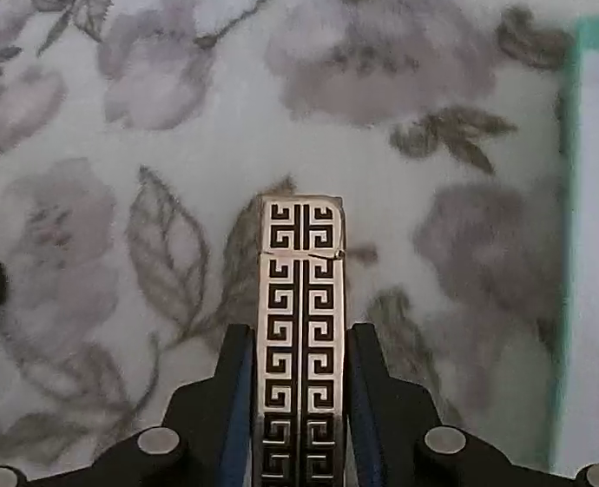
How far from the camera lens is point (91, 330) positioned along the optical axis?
15.8cm

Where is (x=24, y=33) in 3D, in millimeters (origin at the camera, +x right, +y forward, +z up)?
(-136, 223, 101)

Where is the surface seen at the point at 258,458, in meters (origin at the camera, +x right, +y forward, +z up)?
(-0.008, 0.104, -0.044)

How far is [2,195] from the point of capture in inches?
7.39

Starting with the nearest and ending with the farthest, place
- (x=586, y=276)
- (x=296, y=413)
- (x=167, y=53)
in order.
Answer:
1. (x=296, y=413)
2. (x=586, y=276)
3. (x=167, y=53)

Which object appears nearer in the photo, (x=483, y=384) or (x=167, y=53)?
(x=483, y=384)

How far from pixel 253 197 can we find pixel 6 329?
0.099 m

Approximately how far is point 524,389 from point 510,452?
0.65 inches

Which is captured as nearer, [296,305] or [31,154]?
[296,305]

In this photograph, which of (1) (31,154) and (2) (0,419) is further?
(1) (31,154)

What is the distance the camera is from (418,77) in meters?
0.162

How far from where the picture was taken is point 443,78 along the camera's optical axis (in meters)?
0.160

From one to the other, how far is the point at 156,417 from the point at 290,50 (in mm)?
127

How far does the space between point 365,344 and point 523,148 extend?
0.080 m

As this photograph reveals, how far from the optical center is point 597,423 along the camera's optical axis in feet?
0.373

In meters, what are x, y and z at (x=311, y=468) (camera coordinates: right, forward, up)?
(0.002, 0.102, -0.046)

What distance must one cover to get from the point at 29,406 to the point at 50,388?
0.011 meters

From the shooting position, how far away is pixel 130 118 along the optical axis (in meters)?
0.185

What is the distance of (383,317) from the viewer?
0.459 ft

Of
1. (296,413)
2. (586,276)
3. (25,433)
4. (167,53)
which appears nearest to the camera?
(296,413)

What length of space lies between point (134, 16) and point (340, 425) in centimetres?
18.0

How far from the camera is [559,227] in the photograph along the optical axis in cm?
13.6

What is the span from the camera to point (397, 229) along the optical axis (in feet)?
0.483
